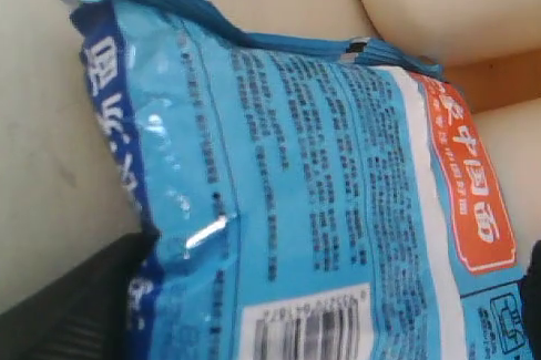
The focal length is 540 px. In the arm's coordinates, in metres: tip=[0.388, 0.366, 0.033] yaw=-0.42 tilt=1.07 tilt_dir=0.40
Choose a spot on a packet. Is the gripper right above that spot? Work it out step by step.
Packet: at (328, 208)
Going straight down, the gripper lands at: (344, 274)
Error right in the image ≈ -0.005 m
Error up in the image ≈ 0.014 m
Image right, in the arm's axes = (cos(yaw), sin(yaw)) = (cos(-0.42), sin(-0.42)) = (0.913, -0.408)
Image up, in the arm's axes = (-sin(yaw), cos(yaw)) = (0.408, 0.913)
Move = error right × image right + error up × image up = -0.005 × (0.913, -0.408) + 0.014 × (0.408, 0.913) = (0.001, 0.015) m
Goal = tip + move = (0.388, 0.366) + (0.001, 0.015) = (0.389, 0.381) m
Distance to move = √(0.001² + 0.015²) = 0.015 m
Lined up (within 0.02 m)? 0.015 < 0.02, so yes
